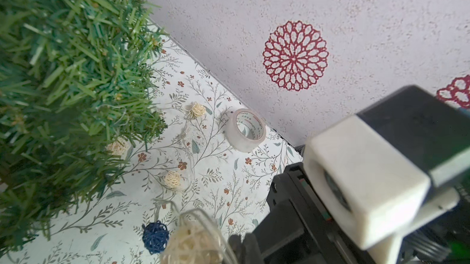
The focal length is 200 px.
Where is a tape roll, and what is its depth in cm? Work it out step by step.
Pixel: (243, 120)
Endpoints: (230, 144), (258, 117)
Size in the image = √((258 − 230)² + (144 − 117)²) = 39 px
Actual size ≈ 10.4 cm
Depth = focal length × actual size / size in the image = 200 × 10.4 / 39 = 53.3 cm
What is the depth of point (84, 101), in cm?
14.1
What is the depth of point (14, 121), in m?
0.141
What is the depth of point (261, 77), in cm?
60.0
